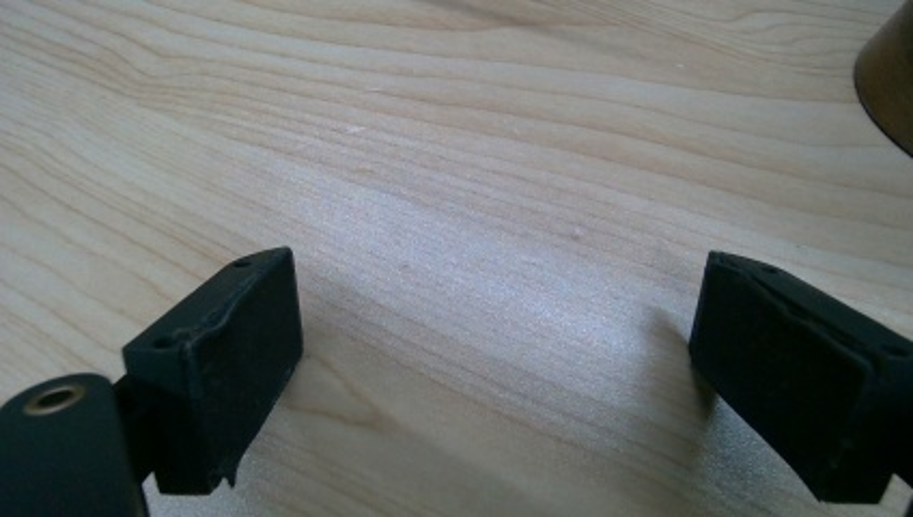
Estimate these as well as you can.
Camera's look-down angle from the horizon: 63 degrees
